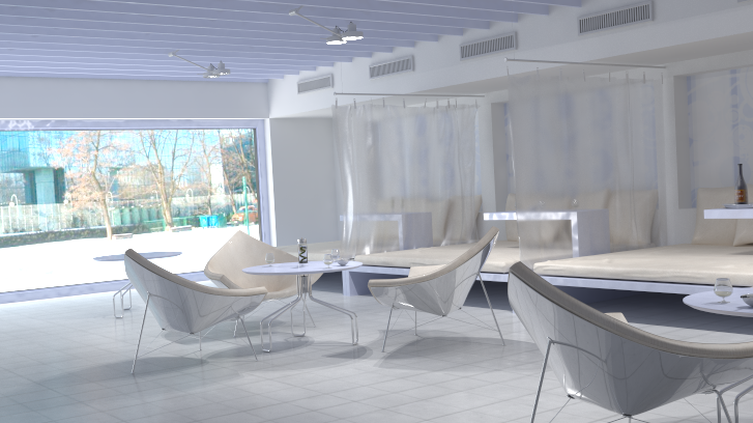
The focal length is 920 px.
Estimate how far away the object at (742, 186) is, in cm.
666.3
